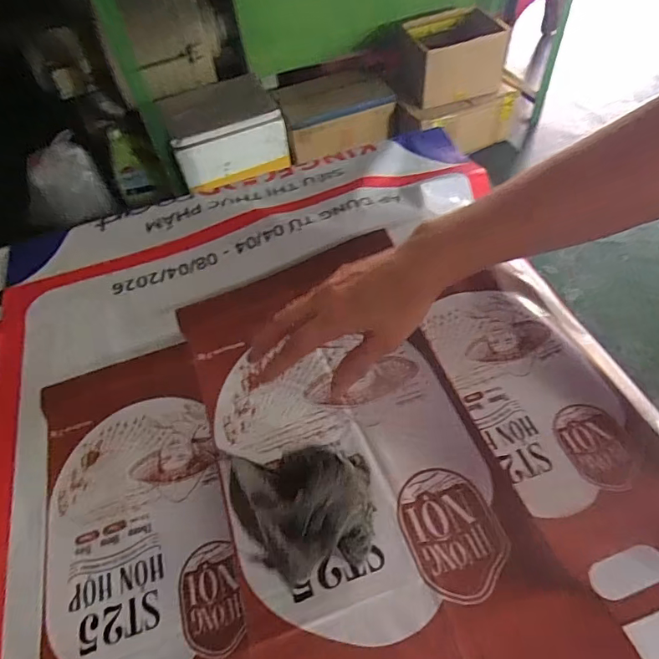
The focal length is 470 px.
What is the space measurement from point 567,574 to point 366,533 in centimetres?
18.5

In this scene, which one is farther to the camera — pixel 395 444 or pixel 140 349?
pixel 140 349

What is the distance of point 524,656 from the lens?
39.3 centimetres

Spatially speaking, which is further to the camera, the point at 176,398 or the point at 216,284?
the point at 216,284

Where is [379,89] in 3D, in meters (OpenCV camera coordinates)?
(0.223, -1.080, 2.096)

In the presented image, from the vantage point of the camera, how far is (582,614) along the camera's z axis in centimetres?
40.8

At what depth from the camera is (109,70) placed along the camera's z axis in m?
1.482

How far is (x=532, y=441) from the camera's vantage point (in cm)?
50.0

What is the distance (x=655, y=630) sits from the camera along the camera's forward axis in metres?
0.396

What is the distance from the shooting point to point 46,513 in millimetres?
494

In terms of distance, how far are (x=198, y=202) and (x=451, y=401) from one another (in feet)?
1.677

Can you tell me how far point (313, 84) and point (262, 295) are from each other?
1567mm

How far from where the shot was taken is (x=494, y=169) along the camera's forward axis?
1.997 metres

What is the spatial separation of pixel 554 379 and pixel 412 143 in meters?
0.498

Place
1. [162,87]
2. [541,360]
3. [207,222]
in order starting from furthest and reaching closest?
[162,87] → [207,222] → [541,360]

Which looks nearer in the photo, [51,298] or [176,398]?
[176,398]

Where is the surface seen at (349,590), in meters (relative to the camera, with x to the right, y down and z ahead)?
(0.018, 0.242, 0.432)

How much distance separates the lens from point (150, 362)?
59.7 centimetres

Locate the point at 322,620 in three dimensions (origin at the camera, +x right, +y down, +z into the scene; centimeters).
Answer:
(-0.6, 26.1, 41.8)

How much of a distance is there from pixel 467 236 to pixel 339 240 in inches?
14.71

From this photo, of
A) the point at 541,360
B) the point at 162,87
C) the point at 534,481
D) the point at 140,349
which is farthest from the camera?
the point at 162,87

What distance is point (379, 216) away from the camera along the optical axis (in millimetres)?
686

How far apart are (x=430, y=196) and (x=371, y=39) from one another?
154.1cm
